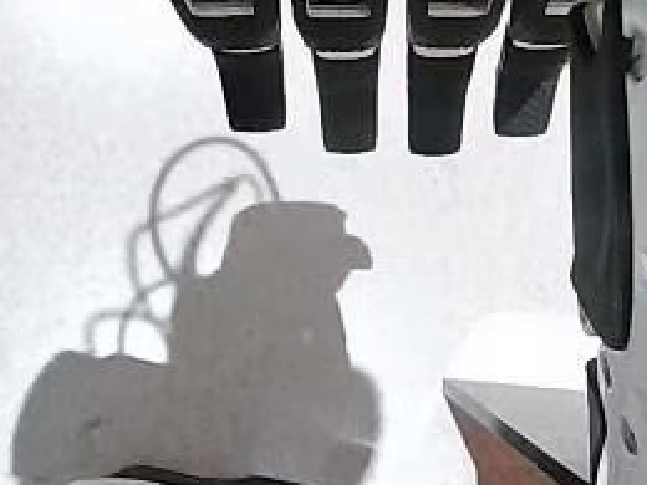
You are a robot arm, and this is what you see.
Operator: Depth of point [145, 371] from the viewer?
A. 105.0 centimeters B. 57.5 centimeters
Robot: B
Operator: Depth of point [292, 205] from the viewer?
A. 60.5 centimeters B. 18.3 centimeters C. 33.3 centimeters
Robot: A
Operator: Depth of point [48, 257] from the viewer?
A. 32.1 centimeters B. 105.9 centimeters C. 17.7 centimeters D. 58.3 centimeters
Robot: D
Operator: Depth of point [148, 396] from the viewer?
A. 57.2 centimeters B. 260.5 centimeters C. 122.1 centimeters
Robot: A
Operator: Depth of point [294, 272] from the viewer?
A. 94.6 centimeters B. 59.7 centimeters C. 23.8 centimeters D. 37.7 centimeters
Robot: B
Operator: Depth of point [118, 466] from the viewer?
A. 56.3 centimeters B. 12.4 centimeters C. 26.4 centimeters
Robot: A
